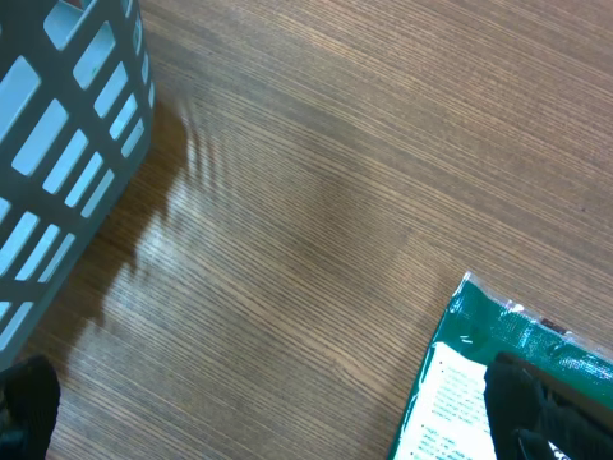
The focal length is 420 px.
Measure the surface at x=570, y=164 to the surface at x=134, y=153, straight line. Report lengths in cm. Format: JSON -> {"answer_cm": 28.9}
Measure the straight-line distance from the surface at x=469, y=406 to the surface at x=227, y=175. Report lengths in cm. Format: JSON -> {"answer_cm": 19.8}
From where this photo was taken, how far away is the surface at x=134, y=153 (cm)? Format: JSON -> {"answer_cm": 24.9}
